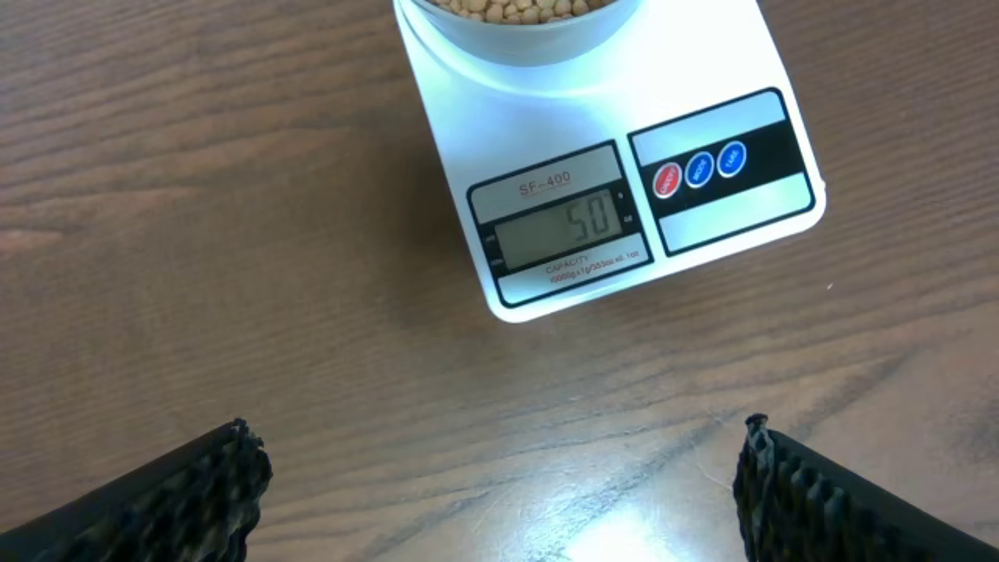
Q1. Please report the distance between the fingertips and the display. Roughly is fine. Tell me briefly.
A1. Something like 0.14 m.

Q2. Give me the in-plane correction for aiming the gripper at the bowl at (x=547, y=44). Roughly is fine. Use a full sentence.
A2. The move is 0.02 m to the right and 0.07 m up.

Q3. remaining TCP advance to the white scale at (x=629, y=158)? Roughly is fine. Tell me briefly.
A3. Looks like 0.15 m.

Q4. Operator question: how far should I jog the arm left/right and up/down to center on the white scale? Roughly is fine. Reply in plain English.
A4. Needs 0.05 m to the right and 0.02 m up to point at the white scale.

